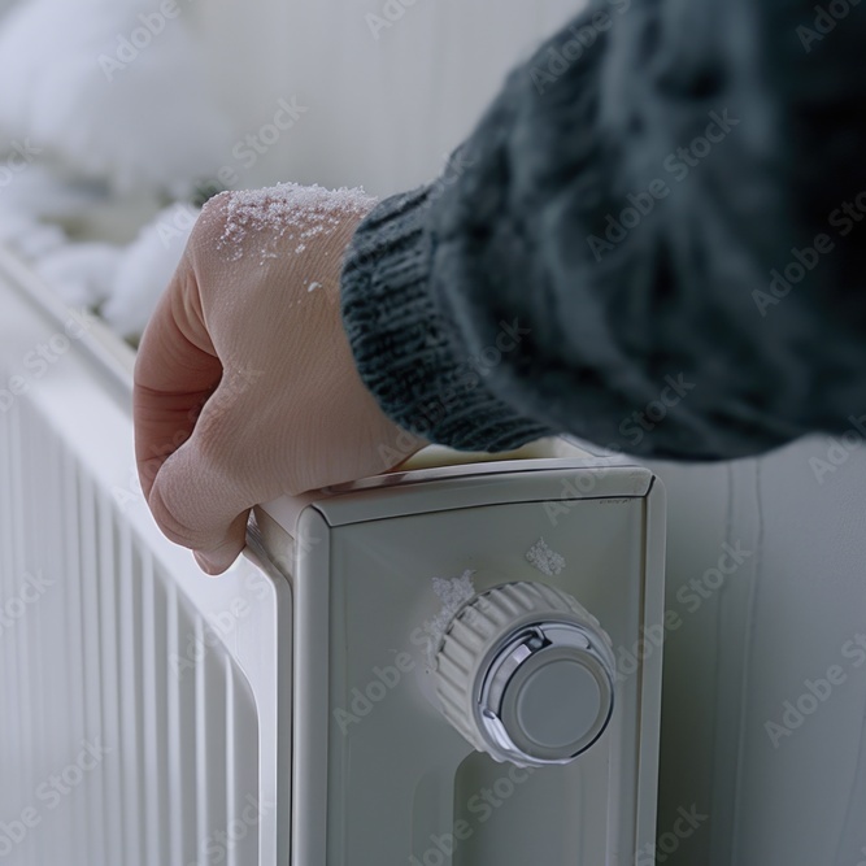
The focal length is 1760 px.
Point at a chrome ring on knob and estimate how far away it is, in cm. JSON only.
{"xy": [523, 673], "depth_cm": 38.0}
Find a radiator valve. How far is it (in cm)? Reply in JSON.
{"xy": [526, 674], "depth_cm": 38.0}
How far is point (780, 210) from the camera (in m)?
0.289
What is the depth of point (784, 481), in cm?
42.4
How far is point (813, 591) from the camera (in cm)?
42.2
